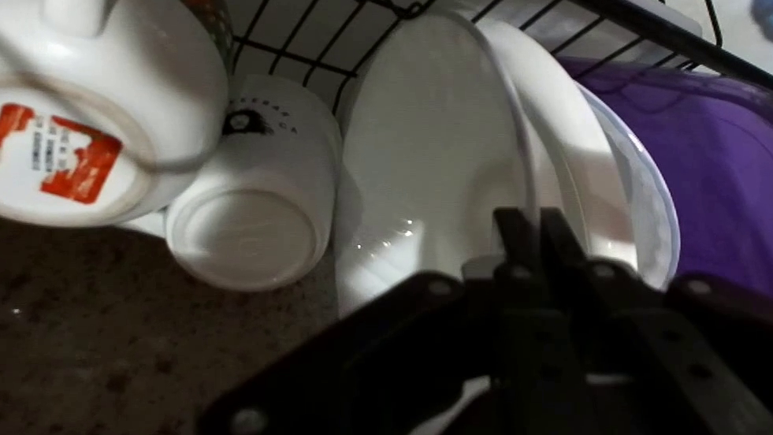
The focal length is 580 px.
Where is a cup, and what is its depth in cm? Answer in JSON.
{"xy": [246, 225], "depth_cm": 27.6}
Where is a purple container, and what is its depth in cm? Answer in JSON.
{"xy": [736, 146], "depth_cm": 27.1}
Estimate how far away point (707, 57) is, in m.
0.27
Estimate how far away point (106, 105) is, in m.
0.19
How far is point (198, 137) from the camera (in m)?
0.23
